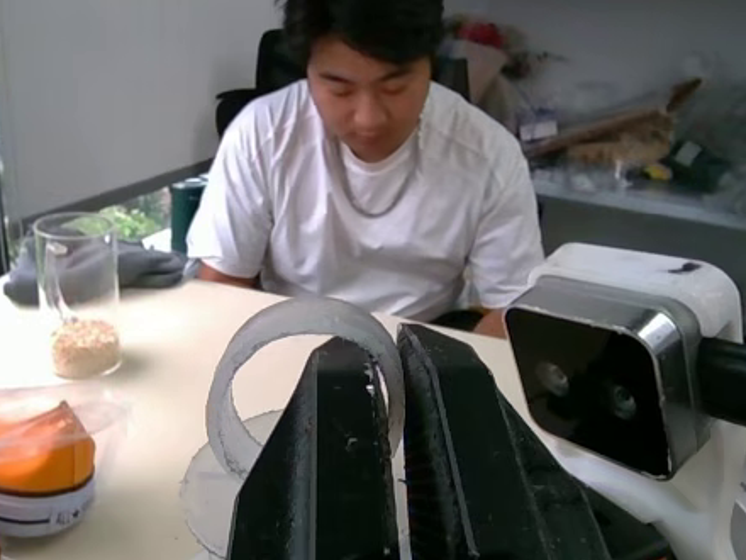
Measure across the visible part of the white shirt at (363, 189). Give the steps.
True size: about 48.7 cm
Endpoints: (214, 162), (536, 222)
Apparent size = sqrt((536 - 214)^2 + (222 - 162)^2) = 328 px
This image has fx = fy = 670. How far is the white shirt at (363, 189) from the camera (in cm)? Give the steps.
Depth = focal length * true size / apparent size = 670 * 48.7 / 328 = 99.5 cm
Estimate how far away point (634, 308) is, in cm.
13.8
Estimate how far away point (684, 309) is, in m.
0.14
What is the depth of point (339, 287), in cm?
103.7
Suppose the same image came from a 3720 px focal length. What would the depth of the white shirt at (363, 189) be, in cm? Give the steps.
Depth = focal length * true size / apparent size = 3720 * 48.7 / 328 = 552.3 cm
